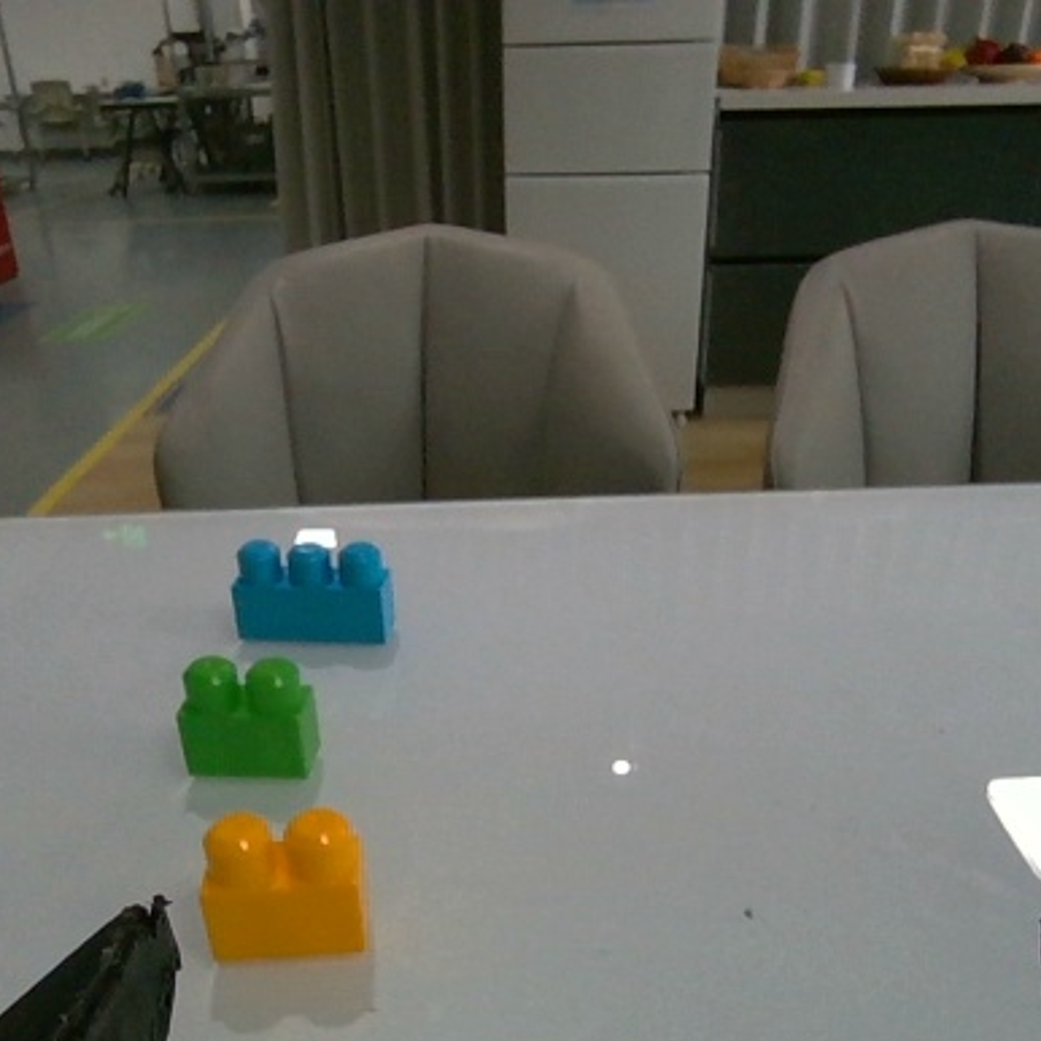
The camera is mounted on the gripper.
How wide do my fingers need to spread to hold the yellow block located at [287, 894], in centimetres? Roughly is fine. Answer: Approx. 7cm
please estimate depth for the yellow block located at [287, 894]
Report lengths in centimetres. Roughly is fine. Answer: Approx. 43cm
